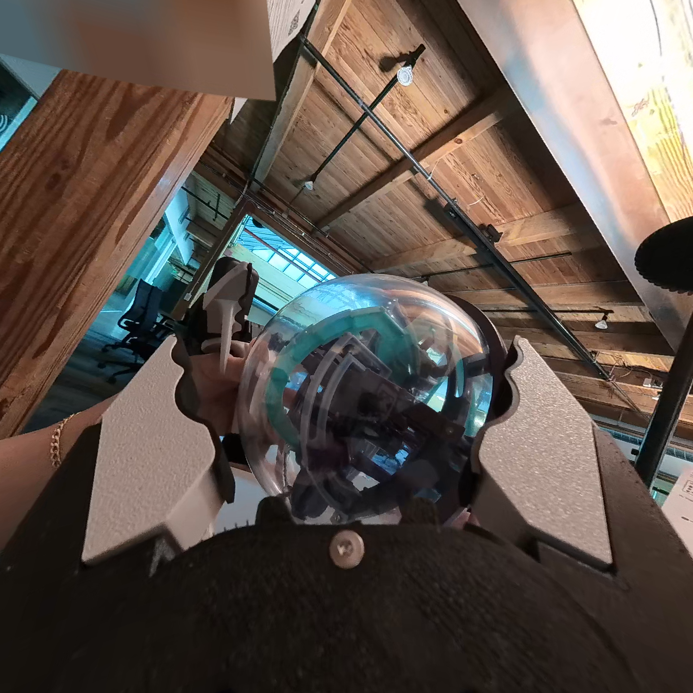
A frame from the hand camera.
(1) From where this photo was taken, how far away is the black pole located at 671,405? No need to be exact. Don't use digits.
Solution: eighty-two centimetres
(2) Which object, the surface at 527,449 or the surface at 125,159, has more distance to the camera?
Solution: the surface at 125,159
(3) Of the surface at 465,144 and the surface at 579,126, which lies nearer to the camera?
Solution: the surface at 579,126
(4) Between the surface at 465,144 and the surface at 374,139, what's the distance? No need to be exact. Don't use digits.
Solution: one hundred centimetres
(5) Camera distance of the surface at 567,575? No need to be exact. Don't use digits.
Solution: five centimetres
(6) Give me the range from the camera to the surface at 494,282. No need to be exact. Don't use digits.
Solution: four hundred forty-one centimetres
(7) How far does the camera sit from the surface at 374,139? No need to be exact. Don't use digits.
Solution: three hundred fourteen centimetres
